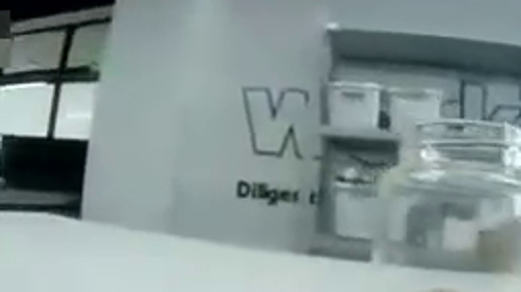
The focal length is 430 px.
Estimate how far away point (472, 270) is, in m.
0.140
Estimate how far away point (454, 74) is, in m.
2.565
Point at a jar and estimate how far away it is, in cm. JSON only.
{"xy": [464, 203], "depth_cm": 14.3}
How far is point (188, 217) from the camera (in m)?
2.921
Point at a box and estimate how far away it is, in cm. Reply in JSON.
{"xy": [350, 101], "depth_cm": 218.0}
